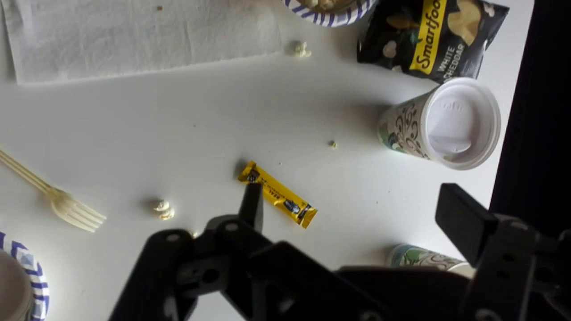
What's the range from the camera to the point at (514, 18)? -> 0.478 m
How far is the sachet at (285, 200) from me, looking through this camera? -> 0.406 m
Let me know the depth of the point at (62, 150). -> 0.358 m
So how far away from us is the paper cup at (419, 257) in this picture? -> 0.407 m
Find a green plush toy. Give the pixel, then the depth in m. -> not visible
